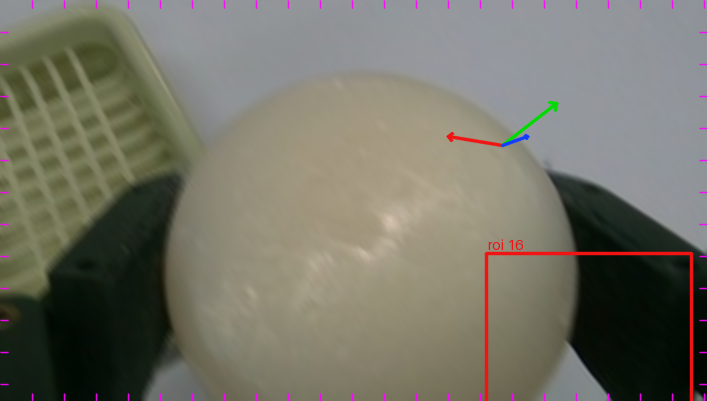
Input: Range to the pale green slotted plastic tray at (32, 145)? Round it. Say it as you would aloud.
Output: Seven inches.
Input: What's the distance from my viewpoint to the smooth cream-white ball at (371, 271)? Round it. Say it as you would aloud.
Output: Three inches.
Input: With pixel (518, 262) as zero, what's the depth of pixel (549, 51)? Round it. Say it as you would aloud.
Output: Six inches.
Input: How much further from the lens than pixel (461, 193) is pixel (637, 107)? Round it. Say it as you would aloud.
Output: Six inches.
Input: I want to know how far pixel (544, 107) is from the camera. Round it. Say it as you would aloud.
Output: Eight inches.
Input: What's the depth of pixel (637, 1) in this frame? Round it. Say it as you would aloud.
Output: Ten inches.
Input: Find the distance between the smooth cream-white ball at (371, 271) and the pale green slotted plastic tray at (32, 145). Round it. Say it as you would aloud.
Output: Six inches.
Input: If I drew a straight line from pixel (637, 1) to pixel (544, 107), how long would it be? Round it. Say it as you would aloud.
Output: Three inches.
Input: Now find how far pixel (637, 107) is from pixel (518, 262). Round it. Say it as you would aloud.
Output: Seven inches.
